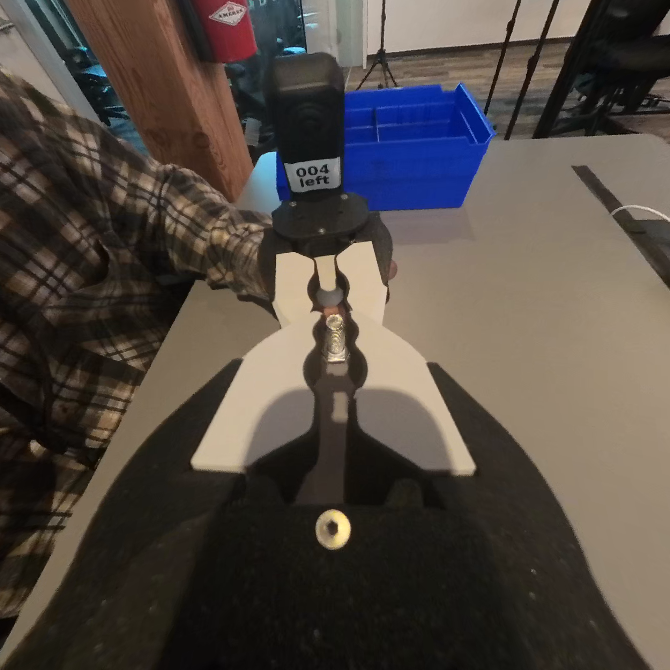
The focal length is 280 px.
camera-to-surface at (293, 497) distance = 23 centimeters
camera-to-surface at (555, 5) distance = 124 centimeters
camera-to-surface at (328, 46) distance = 347 centimeters
